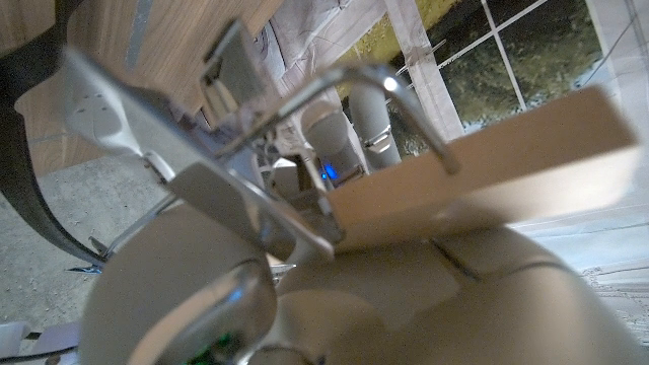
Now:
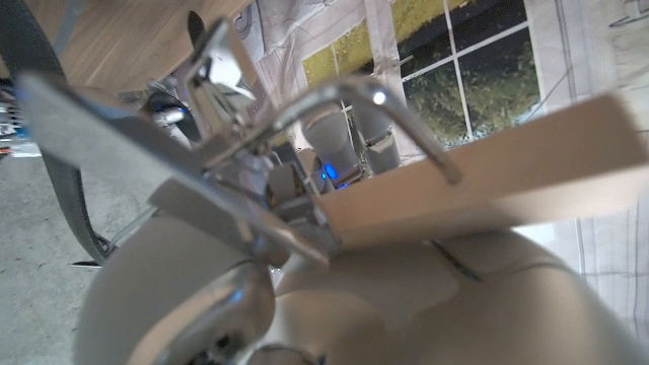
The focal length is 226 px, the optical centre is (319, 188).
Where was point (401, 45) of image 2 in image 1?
[430, 31]
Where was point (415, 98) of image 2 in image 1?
[455, 82]
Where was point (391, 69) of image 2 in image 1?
[424, 58]
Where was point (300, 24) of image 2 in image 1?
[318, 33]
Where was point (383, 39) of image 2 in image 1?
[410, 28]
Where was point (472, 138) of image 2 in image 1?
[525, 109]
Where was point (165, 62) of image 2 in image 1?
[196, 101]
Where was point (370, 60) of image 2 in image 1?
[399, 53]
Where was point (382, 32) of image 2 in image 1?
[408, 22]
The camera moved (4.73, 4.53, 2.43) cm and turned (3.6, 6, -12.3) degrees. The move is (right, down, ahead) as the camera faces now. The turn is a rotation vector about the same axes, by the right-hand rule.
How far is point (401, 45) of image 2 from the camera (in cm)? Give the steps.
In image 1: (430, 31)
Lens distortion: small, but non-square pixels can throw off triangulation
Depth by eye ≈ 35.8 cm
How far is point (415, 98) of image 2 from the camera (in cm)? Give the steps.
In image 1: (455, 82)
Lens distortion: small, but non-square pixels can throw off triangulation
Depth by eye ≈ 35.0 cm
